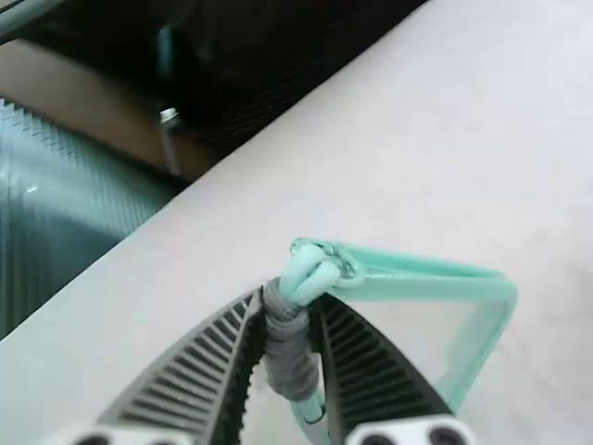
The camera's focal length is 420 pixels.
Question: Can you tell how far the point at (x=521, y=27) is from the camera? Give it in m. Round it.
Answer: Roughly 0.30 metres from the viewpoint.

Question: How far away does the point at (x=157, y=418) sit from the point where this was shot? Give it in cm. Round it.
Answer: 8 centimetres from the camera.

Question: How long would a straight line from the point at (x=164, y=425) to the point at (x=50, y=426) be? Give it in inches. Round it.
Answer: Just about 14 inches.

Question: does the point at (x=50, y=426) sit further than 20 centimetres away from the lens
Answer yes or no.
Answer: yes

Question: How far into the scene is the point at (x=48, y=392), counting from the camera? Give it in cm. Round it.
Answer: The camera is 37 centimetres from the point at (x=48, y=392).

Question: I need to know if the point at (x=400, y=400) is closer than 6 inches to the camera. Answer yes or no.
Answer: yes

